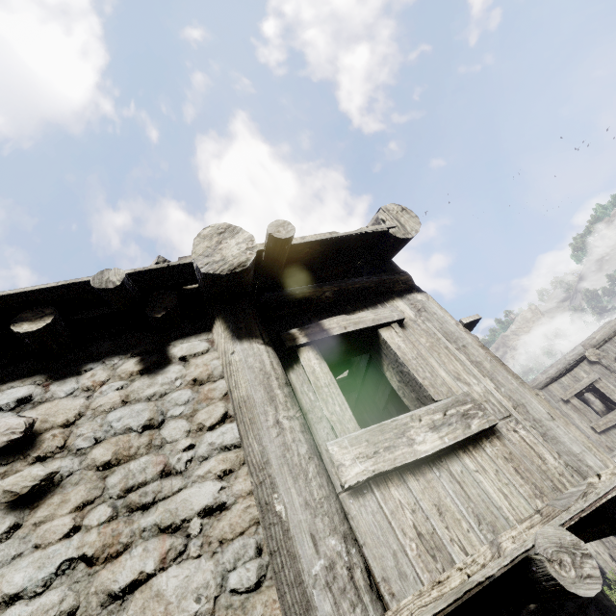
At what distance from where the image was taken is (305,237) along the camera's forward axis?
334 cm

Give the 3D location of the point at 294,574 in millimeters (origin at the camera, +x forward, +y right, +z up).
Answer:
(1583, -72, -1368)

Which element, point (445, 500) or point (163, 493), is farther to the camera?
point (445, 500)

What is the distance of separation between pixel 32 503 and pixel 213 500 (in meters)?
1.08

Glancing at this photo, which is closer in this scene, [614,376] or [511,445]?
[511,445]

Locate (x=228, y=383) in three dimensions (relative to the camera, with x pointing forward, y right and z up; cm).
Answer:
(254, -65, -62)

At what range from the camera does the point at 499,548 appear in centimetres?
181

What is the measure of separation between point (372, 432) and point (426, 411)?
52 centimetres

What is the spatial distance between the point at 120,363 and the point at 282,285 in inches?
85.5

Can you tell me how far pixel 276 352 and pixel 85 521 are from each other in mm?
1733

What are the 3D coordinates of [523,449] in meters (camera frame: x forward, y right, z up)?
(2.42, 1.69, -1.11)

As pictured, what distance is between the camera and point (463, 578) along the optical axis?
1.70 meters

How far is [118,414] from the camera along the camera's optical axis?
2.33 metres

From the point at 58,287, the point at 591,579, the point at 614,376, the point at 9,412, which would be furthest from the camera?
the point at 614,376

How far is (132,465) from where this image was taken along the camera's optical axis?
2057 mm

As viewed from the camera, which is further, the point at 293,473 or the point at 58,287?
the point at 58,287

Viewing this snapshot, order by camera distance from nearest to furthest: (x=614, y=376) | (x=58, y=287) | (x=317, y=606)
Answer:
(x=317, y=606) < (x=58, y=287) < (x=614, y=376)

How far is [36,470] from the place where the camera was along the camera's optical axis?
6.27ft

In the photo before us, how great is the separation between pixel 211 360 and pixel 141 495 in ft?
3.59

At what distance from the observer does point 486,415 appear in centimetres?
251

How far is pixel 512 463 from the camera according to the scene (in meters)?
2.33

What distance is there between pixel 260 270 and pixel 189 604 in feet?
8.76

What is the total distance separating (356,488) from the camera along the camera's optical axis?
2.12 meters
